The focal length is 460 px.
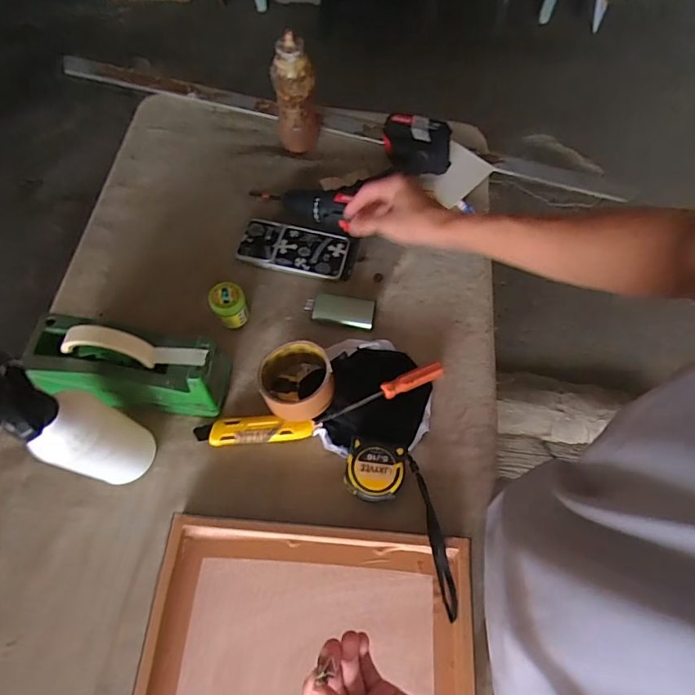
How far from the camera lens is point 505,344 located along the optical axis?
1468 mm

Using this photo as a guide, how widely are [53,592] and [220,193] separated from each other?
0.569m

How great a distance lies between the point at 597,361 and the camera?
4.733ft

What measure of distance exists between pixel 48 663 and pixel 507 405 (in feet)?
3.916

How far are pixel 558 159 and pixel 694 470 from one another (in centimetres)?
195.8

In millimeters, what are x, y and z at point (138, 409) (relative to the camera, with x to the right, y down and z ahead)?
(-253, 75, 554)

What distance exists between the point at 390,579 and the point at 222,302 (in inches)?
14.85

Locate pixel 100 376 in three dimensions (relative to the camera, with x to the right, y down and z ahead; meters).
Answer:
(-0.268, 0.032, 0.498)

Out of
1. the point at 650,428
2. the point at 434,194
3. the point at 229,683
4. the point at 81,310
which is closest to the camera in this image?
the point at 650,428

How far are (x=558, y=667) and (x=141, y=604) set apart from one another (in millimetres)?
408

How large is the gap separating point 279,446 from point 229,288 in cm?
21.0

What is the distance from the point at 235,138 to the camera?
76.7 centimetres

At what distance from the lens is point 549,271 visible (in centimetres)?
45.3

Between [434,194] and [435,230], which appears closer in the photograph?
[435,230]

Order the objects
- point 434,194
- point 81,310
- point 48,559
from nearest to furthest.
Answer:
1. point 48,559
2. point 81,310
3. point 434,194

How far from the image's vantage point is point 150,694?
0.441 meters

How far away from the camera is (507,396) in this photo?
1367 mm

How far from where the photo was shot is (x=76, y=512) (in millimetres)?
517

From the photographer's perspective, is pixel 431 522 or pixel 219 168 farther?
pixel 219 168

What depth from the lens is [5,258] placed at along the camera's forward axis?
62.50 inches

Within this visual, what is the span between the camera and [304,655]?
0.455 m

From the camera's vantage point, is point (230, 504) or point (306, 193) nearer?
point (230, 504)

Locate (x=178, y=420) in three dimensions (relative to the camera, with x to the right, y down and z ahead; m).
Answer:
(-0.210, 0.091, 0.569)
